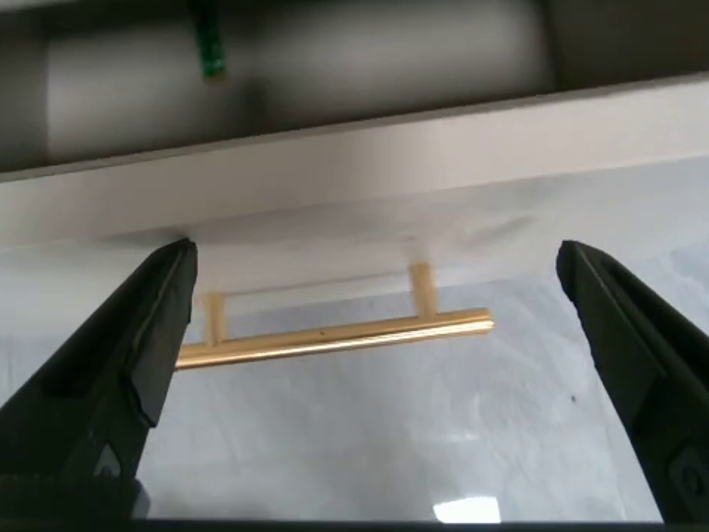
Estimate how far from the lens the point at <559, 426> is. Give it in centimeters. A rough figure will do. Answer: That's 64 cm.
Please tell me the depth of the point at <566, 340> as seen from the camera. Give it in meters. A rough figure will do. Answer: Roughly 0.65 m from the viewpoint.
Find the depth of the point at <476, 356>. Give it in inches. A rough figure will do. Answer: Depth: 25 in.
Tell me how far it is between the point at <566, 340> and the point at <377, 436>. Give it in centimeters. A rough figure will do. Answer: Straight line: 28 cm.
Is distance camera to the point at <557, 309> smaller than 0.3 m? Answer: No.
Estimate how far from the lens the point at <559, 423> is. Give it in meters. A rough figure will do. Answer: It's roughly 0.64 m from the lens.
